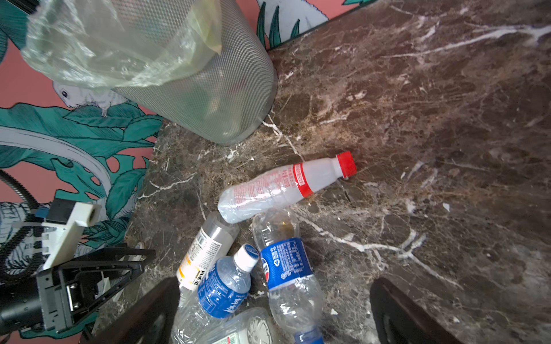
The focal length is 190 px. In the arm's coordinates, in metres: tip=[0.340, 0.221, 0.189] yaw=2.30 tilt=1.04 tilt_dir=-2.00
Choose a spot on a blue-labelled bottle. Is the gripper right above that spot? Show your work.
Blue-labelled bottle: pixel (286, 268)
Going straight down, the gripper lands at: (354, 280)
Gap right in the image: about -0.057 m
Gap up in the image: about 0.012 m
Image right, in the arm's axes = (cos(yaw), sin(yaw)) = (cos(2.30), sin(2.30)) = (-0.666, 0.746)
Image up, in the arm's axes = (-sin(yaw), cos(yaw)) = (-0.746, -0.666)
Move = gap right * image right + gap up * image up = -0.057 * (-0.666, 0.746) + 0.012 * (-0.746, -0.666) = (0.029, -0.051) m
Target = tip + move = (0.340, 0.221) + (0.029, -0.051) = (0.369, 0.170) m
Distance to move = sqrt(0.029^2 + (-0.051)^2) = 0.059 m
Lined up (within 0.02 m)? 0.059 >= 0.02, so no
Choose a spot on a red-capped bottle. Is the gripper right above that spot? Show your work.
Red-capped bottle: pixel (283, 184)
Going straight down, the gripper lands at: (354, 280)
Gap right in the image: about -0.059 m
Gap up in the image: about 0.109 m
Image right, in the arm's axes = (cos(yaw), sin(yaw)) = (cos(2.30), sin(2.30)) = (-0.666, 0.746)
Image up, in the arm's axes = (-sin(yaw), cos(yaw)) = (-0.746, -0.666)
Move = gap right * image right + gap up * image up = -0.059 * (-0.666, 0.746) + 0.109 * (-0.746, -0.666) = (-0.042, -0.117) m
Target = tip + move = (0.340, 0.221) + (-0.042, -0.117) = (0.298, 0.104) m
Distance to move = sqrt((-0.042)^2 + (-0.117)^2) = 0.124 m
Lined up (within 0.02 m)? 0.124 >= 0.02, so no
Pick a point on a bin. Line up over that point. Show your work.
Bin: pixel (209, 89)
Going straight down, the gripper lands at: (354, 280)
Gap right in the image: about -0.138 m
Gap up in the image: about 0.248 m
Image right, in the arm's axes = (cos(yaw), sin(yaw)) = (cos(2.30), sin(2.30)) = (-0.666, 0.746)
Image up, in the arm's axes = (-sin(yaw), cos(yaw)) = (-0.746, -0.666)
Move = gap right * image right + gap up * image up = -0.138 * (-0.666, 0.746) + 0.248 * (-0.746, -0.666) = (-0.093, -0.268) m
Target = tip + move = (0.340, 0.221) + (-0.093, -0.268) = (0.247, -0.047) m
Distance to move = sqrt((-0.093)^2 + (-0.268)^2) = 0.284 m
Lined up to begin with (within 0.02 m)? 0.284 >= 0.02, so no
